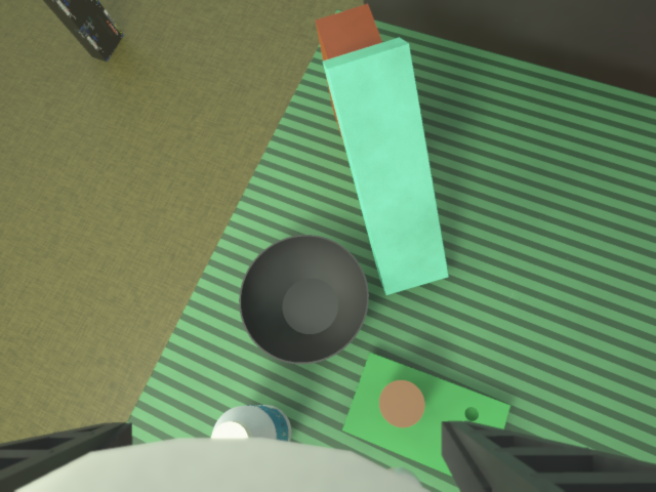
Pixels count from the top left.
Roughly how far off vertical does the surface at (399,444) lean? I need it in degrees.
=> 90 deg
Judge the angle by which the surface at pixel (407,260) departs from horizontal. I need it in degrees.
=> 50 deg
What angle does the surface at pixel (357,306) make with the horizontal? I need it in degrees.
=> 55 deg
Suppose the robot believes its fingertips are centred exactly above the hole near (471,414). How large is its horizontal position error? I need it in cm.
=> 9.9 centimeters
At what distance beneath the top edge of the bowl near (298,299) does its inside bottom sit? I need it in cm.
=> 4.6 centimeters
